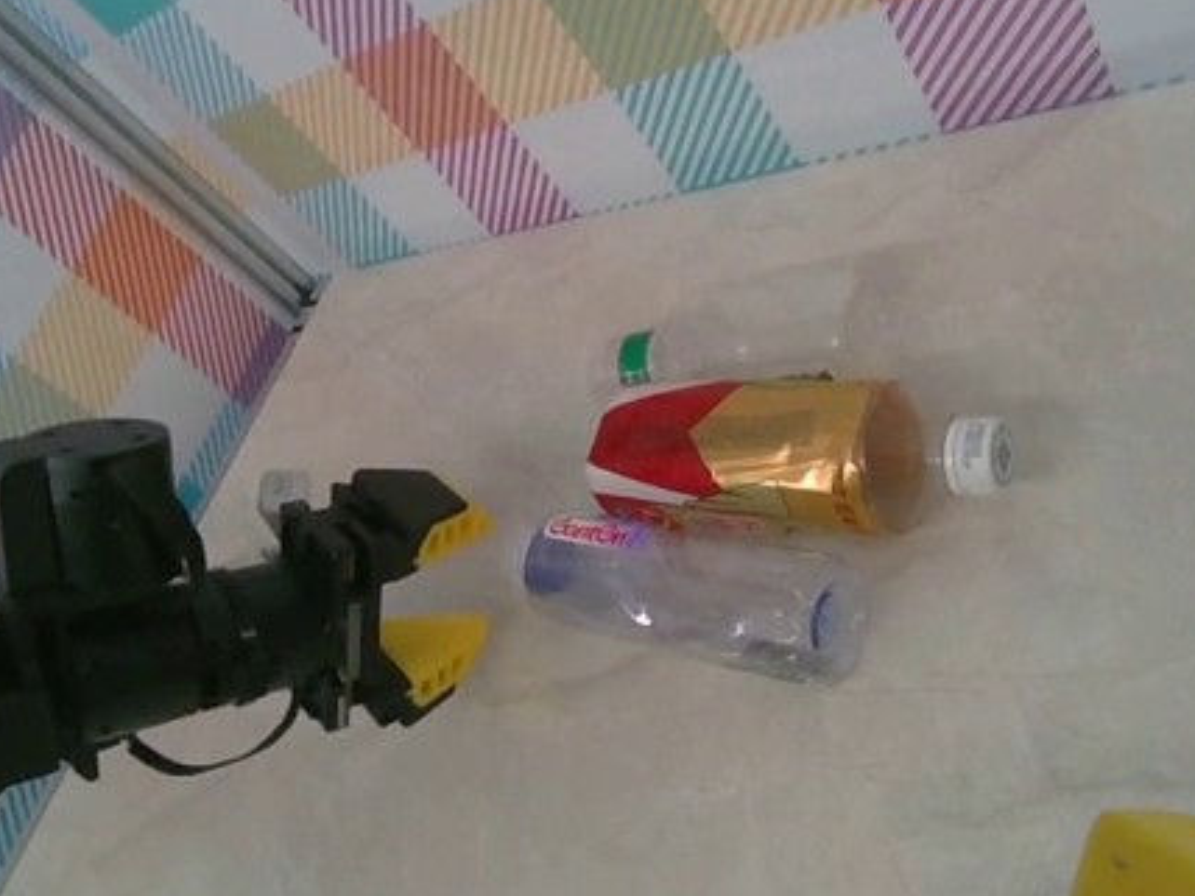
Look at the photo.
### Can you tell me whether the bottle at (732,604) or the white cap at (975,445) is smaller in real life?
The white cap.

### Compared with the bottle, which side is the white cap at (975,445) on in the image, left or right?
Right.

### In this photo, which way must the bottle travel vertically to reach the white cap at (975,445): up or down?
Up.

